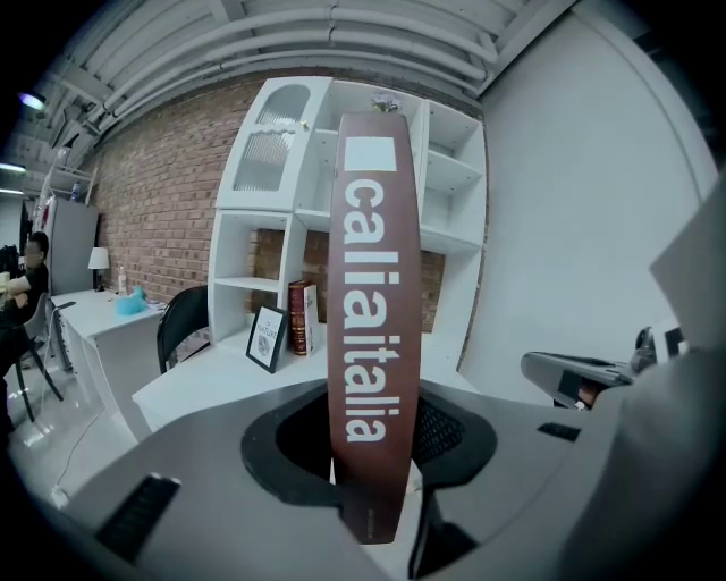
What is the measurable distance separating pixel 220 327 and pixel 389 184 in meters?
0.78

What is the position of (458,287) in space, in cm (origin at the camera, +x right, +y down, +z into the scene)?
(42.6, -2.0, 71.3)

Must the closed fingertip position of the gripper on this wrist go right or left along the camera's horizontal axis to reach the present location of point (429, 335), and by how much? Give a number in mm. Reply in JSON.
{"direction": "right", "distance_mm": 342}

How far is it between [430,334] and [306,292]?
67.1 cm

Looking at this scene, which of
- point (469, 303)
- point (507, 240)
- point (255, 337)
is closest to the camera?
point (255, 337)

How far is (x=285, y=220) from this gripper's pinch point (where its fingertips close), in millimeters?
599

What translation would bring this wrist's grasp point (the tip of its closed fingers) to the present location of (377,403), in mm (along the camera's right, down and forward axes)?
(-2, -6, -45)

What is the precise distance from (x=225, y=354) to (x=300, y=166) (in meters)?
0.71

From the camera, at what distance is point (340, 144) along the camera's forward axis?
80 millimetres

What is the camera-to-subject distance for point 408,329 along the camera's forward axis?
0.227 feet

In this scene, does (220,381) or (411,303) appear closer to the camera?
(411,303)

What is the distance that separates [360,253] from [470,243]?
668 mm

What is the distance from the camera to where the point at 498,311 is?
31.59 inches

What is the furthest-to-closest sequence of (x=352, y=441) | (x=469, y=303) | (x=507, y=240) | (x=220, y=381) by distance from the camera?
(x=507, y=240) → (x=469, y=303) → (x=220, y=381) → (x=352, y=441)

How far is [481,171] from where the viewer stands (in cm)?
55.0

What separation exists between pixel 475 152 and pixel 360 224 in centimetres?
93.8

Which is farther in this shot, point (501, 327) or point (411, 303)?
point (501, 327)

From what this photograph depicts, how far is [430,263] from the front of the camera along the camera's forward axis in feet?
2.96

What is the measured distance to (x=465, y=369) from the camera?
0.98 metres

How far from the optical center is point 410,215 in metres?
0.07

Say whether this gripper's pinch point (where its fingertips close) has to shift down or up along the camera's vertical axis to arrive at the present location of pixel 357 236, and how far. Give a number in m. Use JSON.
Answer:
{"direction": "up", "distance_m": 0.078}

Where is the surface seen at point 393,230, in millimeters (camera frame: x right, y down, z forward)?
(13, -27, 72)

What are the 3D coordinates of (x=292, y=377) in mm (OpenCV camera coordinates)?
(-226, 268, 485)

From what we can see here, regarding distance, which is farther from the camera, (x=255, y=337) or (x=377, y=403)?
(x=255, y=337)

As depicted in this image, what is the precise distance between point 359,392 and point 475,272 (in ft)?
2.36

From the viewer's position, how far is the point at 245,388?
38.2 cm

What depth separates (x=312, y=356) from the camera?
631 mm
